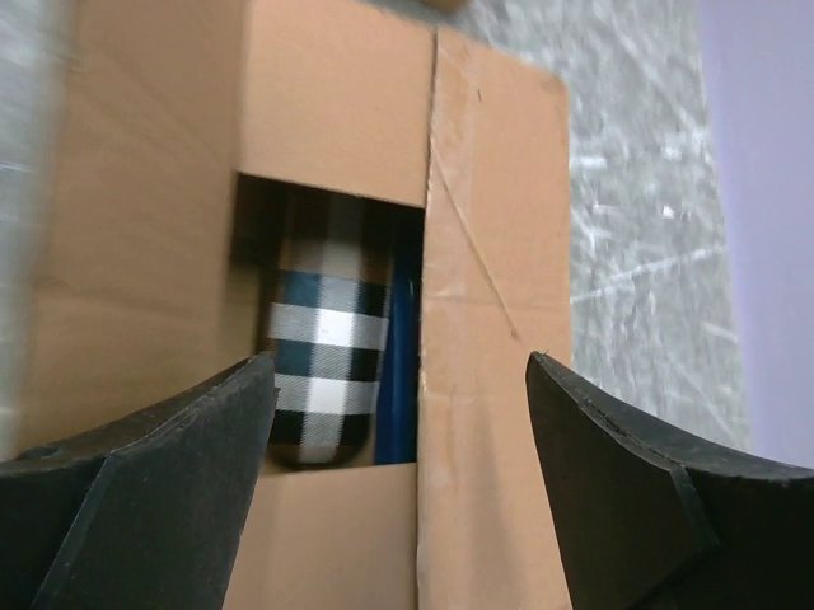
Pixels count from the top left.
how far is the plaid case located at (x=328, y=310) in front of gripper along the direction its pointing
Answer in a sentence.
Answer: In the pointing direction, the distance still to close between the jaws and the plaid case located at (x=328, y=310) is 7.8 cm.
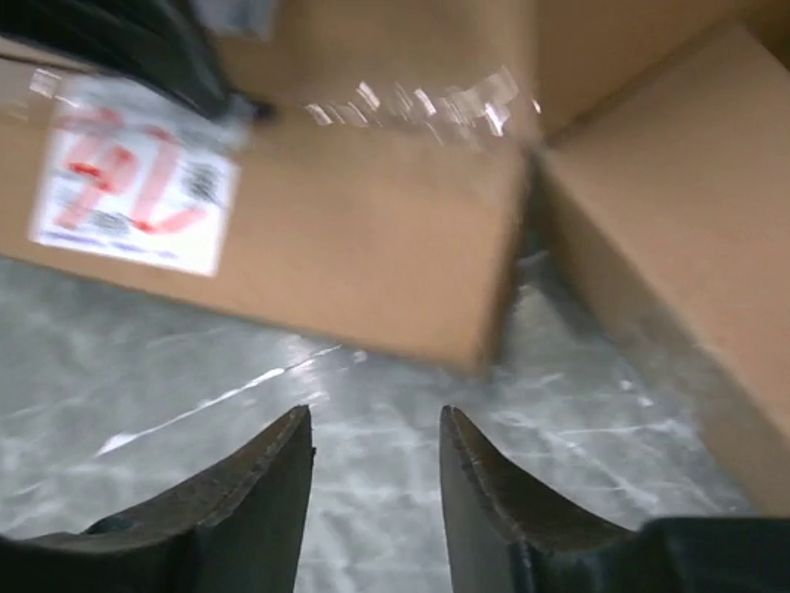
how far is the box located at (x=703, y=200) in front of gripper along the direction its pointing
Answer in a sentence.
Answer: In the pointing direction, the distance still to close between the jaws and the box located at (x=703, y=200) is 5.1 cm.
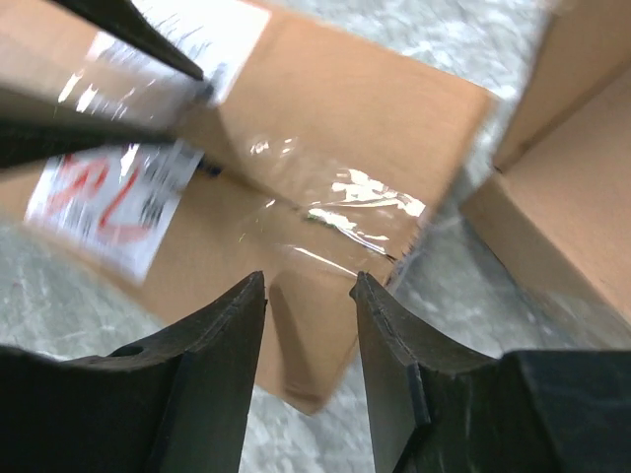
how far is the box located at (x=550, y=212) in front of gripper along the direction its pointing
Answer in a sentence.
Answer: In the pointing direction, the distance still to close between the jaws and the box located at (x=550, y=212) is 0.6 cm.
